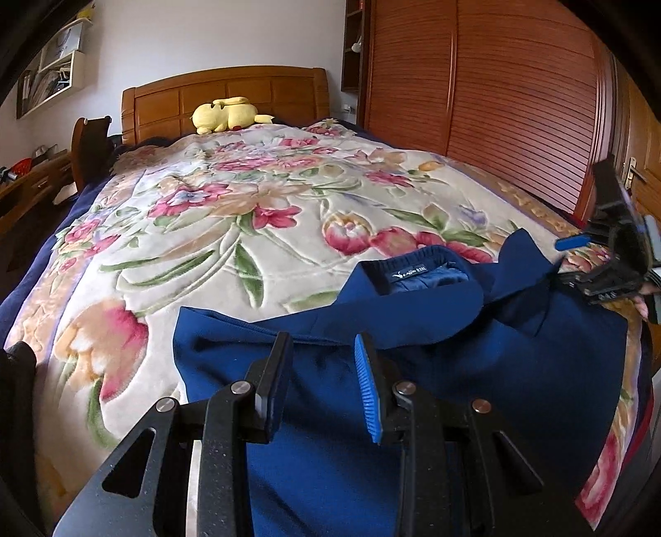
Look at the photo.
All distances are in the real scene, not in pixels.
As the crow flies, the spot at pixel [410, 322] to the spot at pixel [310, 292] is 12.2 centimeters.
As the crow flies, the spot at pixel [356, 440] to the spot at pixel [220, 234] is 34.7 centimeters.
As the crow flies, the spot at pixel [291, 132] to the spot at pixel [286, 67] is 69.3 centimeters.
